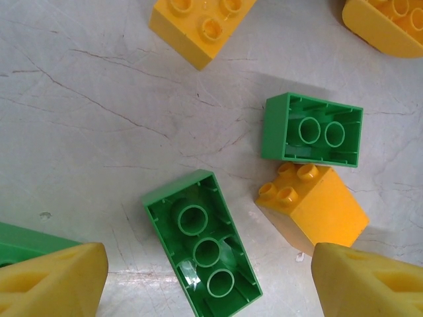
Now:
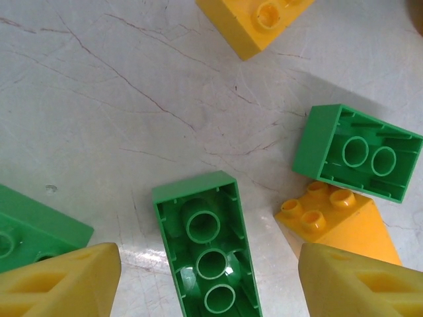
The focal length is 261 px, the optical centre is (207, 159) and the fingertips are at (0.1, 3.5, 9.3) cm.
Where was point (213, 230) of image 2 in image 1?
[202, 221]
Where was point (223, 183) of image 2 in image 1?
[203, 178]
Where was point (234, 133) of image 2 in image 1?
[204, 135]
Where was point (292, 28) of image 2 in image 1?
[235, 37]
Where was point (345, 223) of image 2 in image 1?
[313, 191]
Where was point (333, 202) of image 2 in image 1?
[300, 176]
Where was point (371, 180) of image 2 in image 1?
[330, 153]
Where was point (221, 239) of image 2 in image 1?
[211, 230]
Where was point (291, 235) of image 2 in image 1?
[272, 214]
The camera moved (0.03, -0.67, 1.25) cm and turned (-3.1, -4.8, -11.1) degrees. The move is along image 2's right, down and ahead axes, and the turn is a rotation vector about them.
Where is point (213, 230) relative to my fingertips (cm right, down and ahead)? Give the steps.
In image 1: (202, 221)
Lens distortion: small
Corrected for the turn = (202, 221) rotated by (3.1, 4.8, 11.1) degrees = (213, 206)
Disparity in y = 206 - 230 = -24 px
Pixels from centre = 206 - 159 = 47 px
Depth = (focal length × move down - pixels from centre × move ahead) / disparity = (261 × (-0.67) - 47 × 1.25) / (-24) = (-174.87 - 58.75) / (-24) = -233.62 / (-24) = 9.7 cm
Right of the camera = (x - centre x) × depth / focal length = (213 - 207) × 9.7 / 261 = 0.2 cm
Down from the camera = (y - centre y) × depth / focal length = (230 - 159) × 9.7 / 261 = 2.6 cm
Offset = (right, down, depth) - fingertips = (0.2, 2.6, 9.7) - (0.1, 3.5, 9.3) = (0.1, -0.9, 0.4) cm
Would closing now pinch that exact spot? maybe
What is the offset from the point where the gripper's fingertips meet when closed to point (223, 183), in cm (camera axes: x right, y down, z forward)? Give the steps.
In image 1: (203, 178)
Lens distortion: small
Corrected for the turn = (203, 178) rotated by (3.1, 4.8, 11.1) degrees = (223, 165)
Disparity in y = 165 - 183 = -18 px
Pixels from centre = 165 - 159 = 6 px
Depth = (focal length × move down - pixels from centre × move ahead) / disparity = (261 × (-0.67) - 6 × 1.25) / (-18) = (-174.87 - 7.5) / (-18) = -182.37 / (-18) = 10.1 cm
Right of the camera = (x - centre x) × depth / focal length = (223 - 207) × 10.1 / 261 = 0.6 cm
Down from the camera = (y - centre y) × depth / focal length = (183 - 159) × 10.1 / 261 = 0.9 cm
Offset = (right, down, depth) - fingertips = (0.6, 0.9, 10.1) - (0.1, 3.5, 9.3) = (0.5, -2.6, 0.8) cm
Would closing now pinch that exact spot? no
